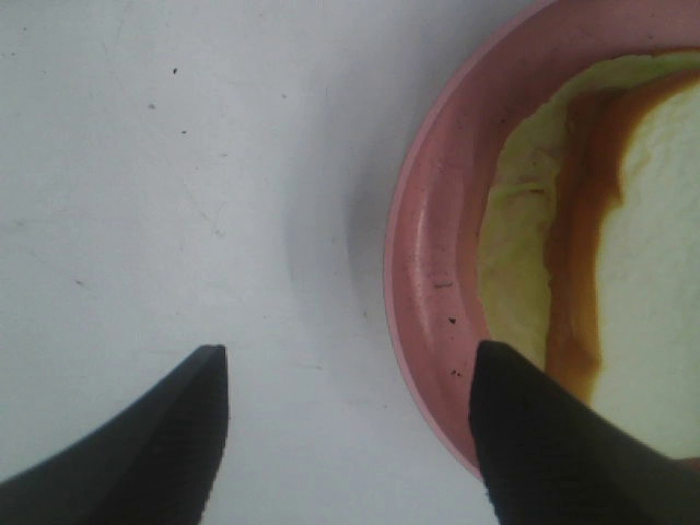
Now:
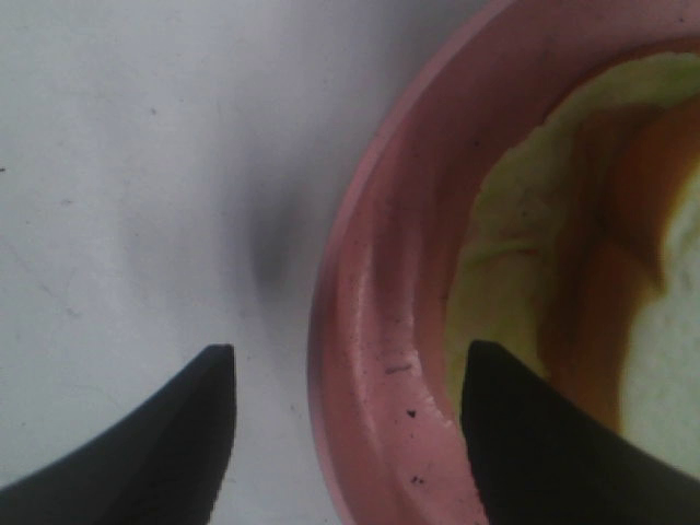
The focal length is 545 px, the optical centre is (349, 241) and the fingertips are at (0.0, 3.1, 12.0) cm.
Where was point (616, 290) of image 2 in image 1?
[591, 205]
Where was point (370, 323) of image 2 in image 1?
[424, 248]
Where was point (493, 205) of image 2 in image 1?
[513, 158]
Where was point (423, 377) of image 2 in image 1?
[461, 293]
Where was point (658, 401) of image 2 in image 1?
[622, 281]
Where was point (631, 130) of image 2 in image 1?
[604, 101]
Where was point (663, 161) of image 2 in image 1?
[621, 117]
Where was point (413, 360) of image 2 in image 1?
[454, 279]
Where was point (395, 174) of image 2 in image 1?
[446, 137]
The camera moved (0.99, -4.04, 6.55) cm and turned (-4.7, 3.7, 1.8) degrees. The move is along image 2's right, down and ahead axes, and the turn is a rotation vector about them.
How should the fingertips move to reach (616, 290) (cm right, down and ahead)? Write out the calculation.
Match in image 1: (591, 205)
Lens distortion: small
Corrected for the turn = (591, 205) rotated by (4.7, -3.7, -1.8) degrees = (550, 154)
Parallax in y = 154 - 290 = -136 px
Pixels from centre = 154 - 241 = -87 px
Depth = (focal length · move down - pixels from centre · move ahead) / parallax = (545 · (-4.04) - (-87) · 6.55) / (-136) = (-2201.8 - (-569.85)) / (-136) = -1631.95 / (-136) = 12.0 cm
Right of the camera = (x - centre x) · depth / focal length = (616 - 349) · 12.0 / 545 = 5.9 cm
Down from the camera = (y - centre y) · depth / focal length = (290 - 241) · 12.0 / 545 = 1.1 cm
From the fingertips = (right, down, depth) - fingertips = (5.9, 1.1, 12.0) - (0.0, 3.1, 12.0) = (5.9, -2.0, 0.0) cm
Between the fingers? no
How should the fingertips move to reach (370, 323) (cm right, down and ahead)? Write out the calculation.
Match in image 1: (424, 248)
Lens distortion: small
Corrected for the turn = (424, 248) rotated by (4.7, -3.7, -1.8) degrees = (388, 202)
Parallax in y = 202 - 323 = -121 px
Pixels from centre = 202 - 241 = -39 px
Depth = (focal length · move down - pixels from centre · move ahead) / parallax = (545 · (-4.04) - (-39) · 6.55) / (-121) = (-2201.8 - (-255.45)) / (-121) = -1946.35 / (-121) = 16.1 cm
Right of the camera = (x - centre x) · depth / focal length = (370 - 349) · 16.1 / 545 = 0.6 cm
Down from the camera = (y - centre y) · depth / focal length = (323 - 241) · 16.1 / 545 = 2.4 cm
From the fingertips = (right, down, depth) - fingertips = (0.6, 2.4, 16.1) - (0.0, 3.1, 12.0) = (0.6, -0.7, 4.1) cm
Between the fingers? no
